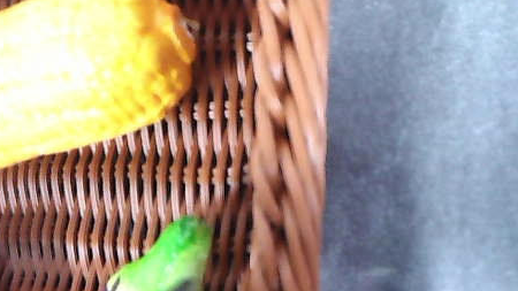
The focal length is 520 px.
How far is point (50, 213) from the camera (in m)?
0.184
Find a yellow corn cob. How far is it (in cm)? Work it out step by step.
Pixel: (78, 64)
Edges: (18, 5), (62, 149)
Size in the image = √((62 − 18)² + (149 − 5)²) = 151 px
Physical size ≈ 4.0 cm
Depth = focal length × physical size ÷ size in the image = 520 × 4.0 ÷ 151 = 13.8 cm
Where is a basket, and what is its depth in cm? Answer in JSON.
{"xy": [22, 243], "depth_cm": 18.7}
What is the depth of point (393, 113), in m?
0.163
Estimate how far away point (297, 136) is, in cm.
10.2
